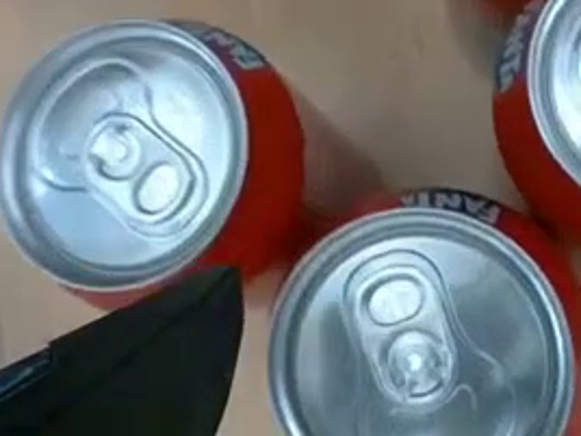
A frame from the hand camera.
**Can I get the width of the red can at (174, 170)? Tell me briefly.**
Roughly 6.1 cm.

**What is the distance between the camera and the red can at (174, 170)? Tell me briefly.**
Roughly 13.4 cm.

